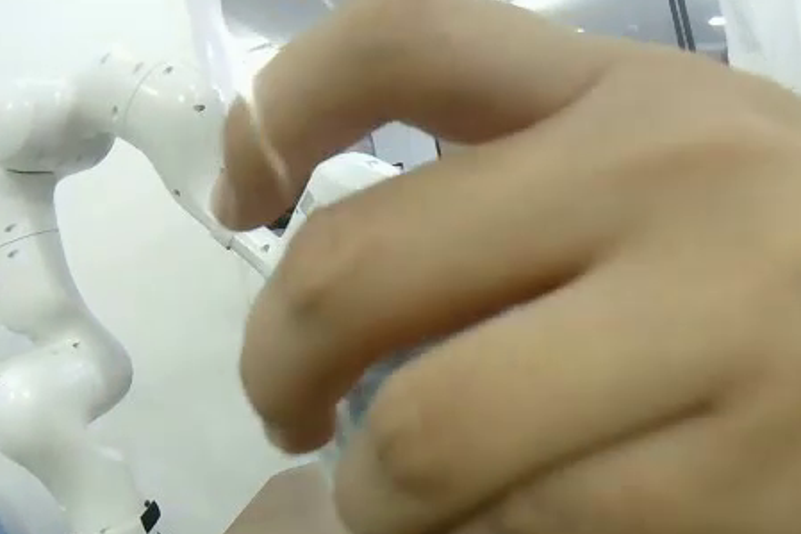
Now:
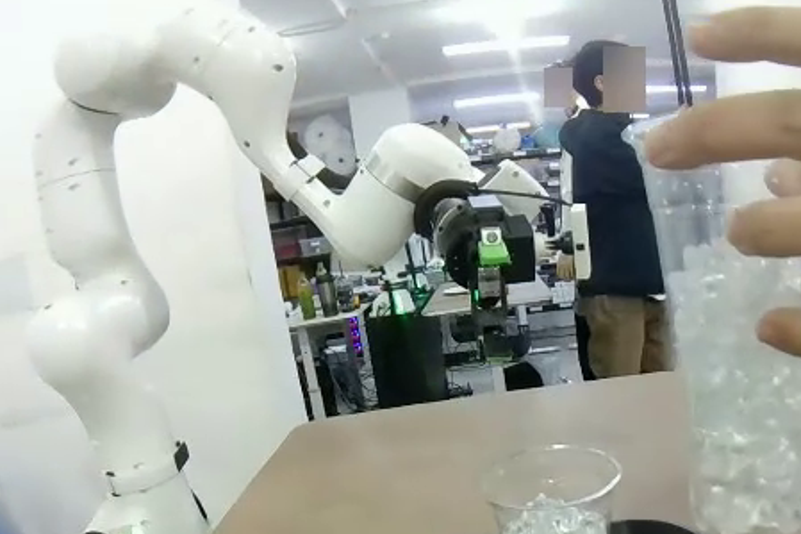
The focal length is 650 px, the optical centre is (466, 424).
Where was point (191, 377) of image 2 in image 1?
[200, 410]
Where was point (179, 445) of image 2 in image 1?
[148, 505]
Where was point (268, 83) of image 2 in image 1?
[191, 125]
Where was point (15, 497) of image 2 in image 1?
[39, 533]
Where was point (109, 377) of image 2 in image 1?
[65, 446]
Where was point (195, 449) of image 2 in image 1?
[209, 481]
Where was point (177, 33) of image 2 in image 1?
[94, 85]
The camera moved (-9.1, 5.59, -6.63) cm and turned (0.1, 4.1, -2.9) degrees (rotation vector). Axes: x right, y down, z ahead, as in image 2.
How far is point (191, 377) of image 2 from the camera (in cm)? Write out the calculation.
Same point in image 1: (200, 410)
Lens distortion: too large to triangulate
Depth by eye ≈ 178.1 cm
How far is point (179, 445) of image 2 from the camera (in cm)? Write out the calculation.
Same point in image 1: (148, 505)
Lens distortion: too large to triangulate
Depth by eye ≈ 81.3 cm
